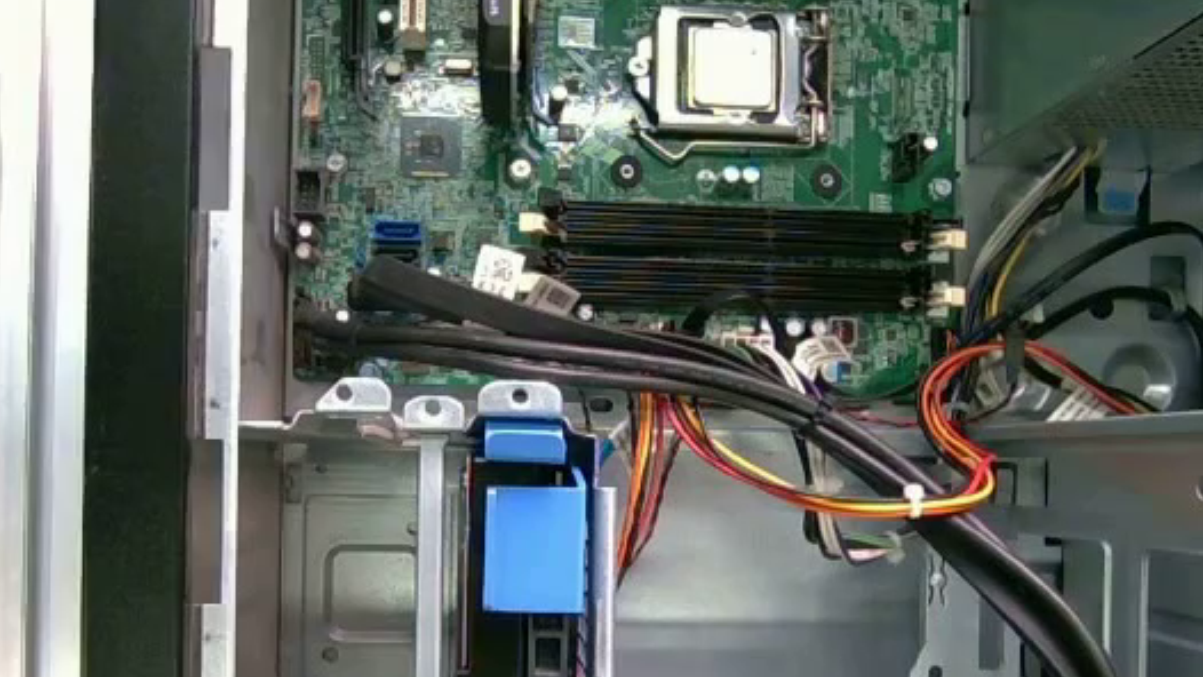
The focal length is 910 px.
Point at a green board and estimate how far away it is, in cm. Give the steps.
Position in the image: (893, 28)
Edge pixels: (323, 107), (957, 107)
Apparent span = 957 - 323 = 634 px
Physical span ≈ 23.5 cm
Distance from the camera = focal length × physical span / apparent span = 910 × 23.5 / 634 = 33.7 cm
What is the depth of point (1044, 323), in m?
0.345
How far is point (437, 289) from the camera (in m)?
0.261
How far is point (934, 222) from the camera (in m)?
0.327
